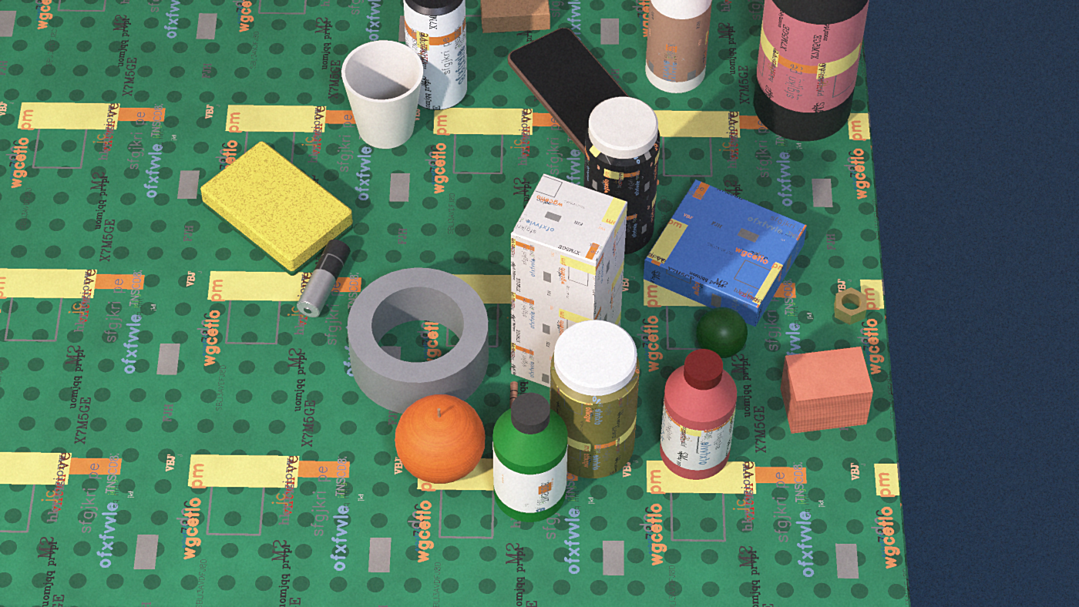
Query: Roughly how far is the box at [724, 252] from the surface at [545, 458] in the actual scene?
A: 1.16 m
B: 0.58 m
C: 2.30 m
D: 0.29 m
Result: D
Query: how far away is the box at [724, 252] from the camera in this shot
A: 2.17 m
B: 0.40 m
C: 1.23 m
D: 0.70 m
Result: A
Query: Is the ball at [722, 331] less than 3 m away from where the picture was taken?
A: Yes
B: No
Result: A
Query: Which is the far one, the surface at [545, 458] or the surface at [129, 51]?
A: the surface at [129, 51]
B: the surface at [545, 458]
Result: A
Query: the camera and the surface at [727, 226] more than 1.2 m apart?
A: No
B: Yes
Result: B
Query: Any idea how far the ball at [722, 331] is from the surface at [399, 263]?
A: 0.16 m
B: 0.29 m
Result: B
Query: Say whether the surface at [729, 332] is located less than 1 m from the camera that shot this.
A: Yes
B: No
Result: B
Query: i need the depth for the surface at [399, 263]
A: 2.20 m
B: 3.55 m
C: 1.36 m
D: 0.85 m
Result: A
